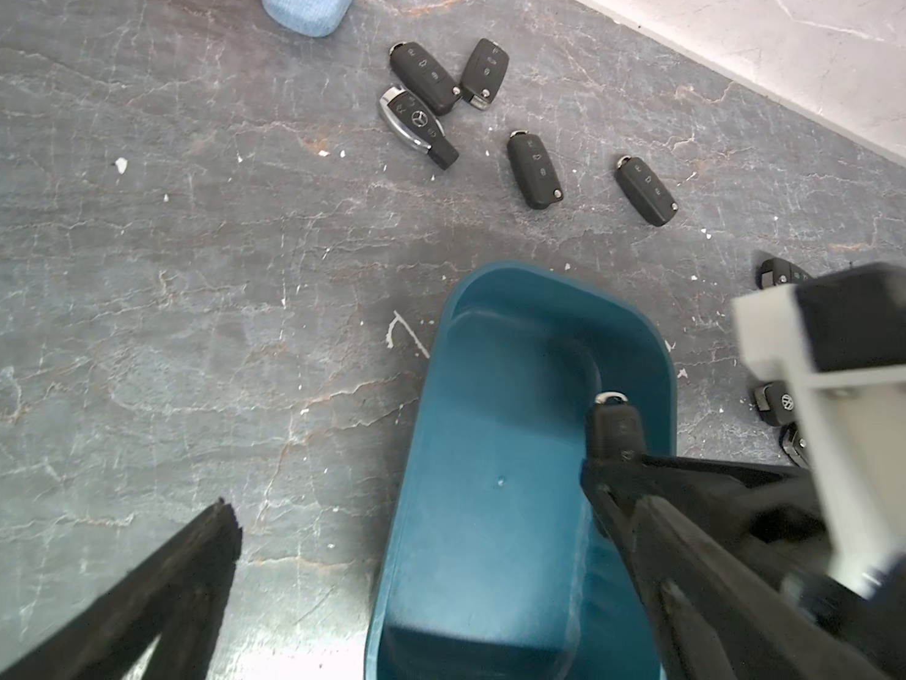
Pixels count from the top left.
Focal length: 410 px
### How far are the fingers' ends from the black car key @ [418, 70]? Report lengths in cm. No need to be exact.
33

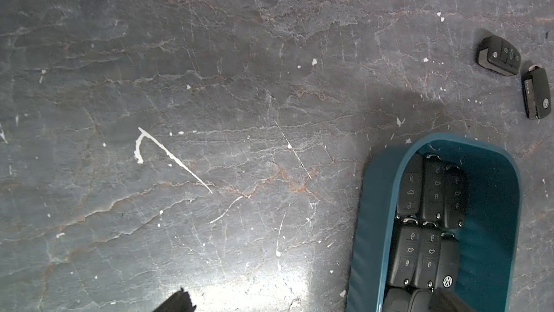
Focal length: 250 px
### How far are the fingers' ends from the black car key @ [536, 85]? Report lengths in cm. No need to be exact.
42

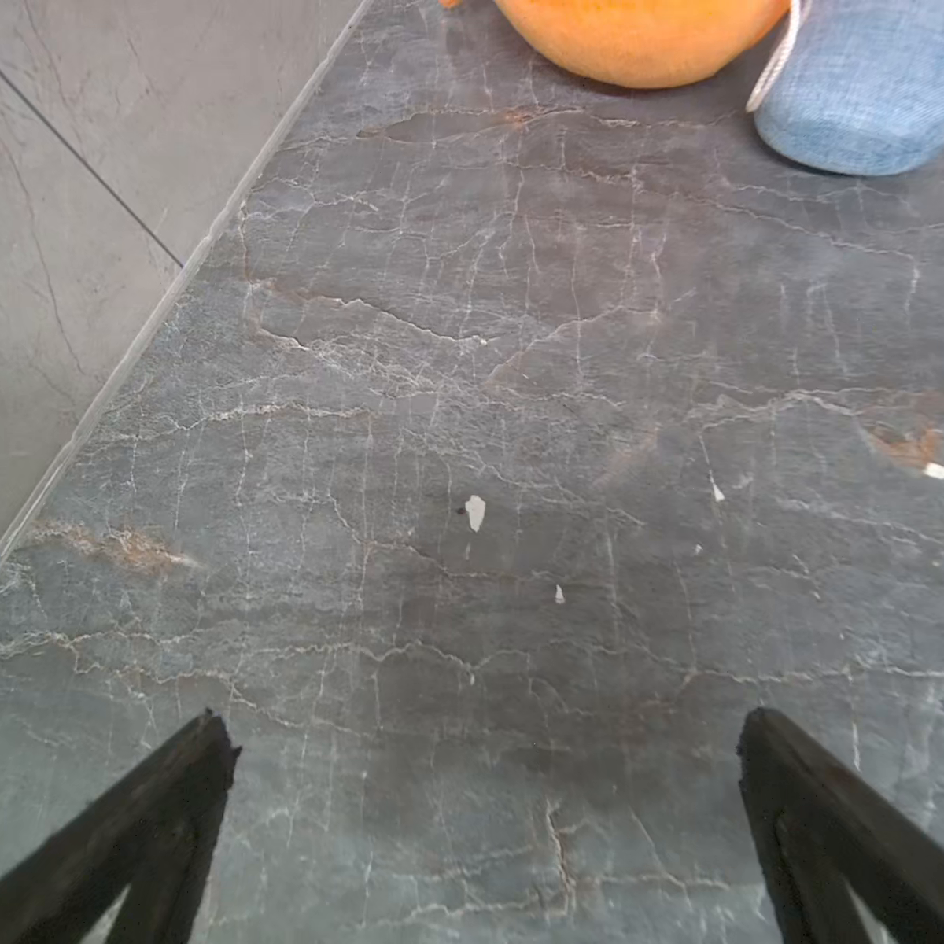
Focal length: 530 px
### How far are the fingers' ends from the orange plush toy? Report lengths in cm. No need to be exact.
20

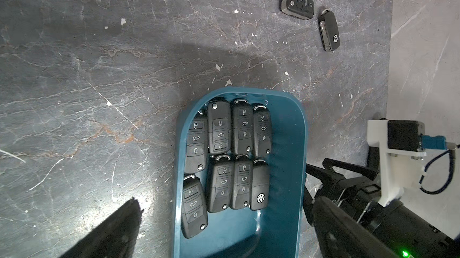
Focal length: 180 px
### How far are the fingers' ends from the dark teal storage box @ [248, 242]? Report lengths in cm. No need to be exact.
23

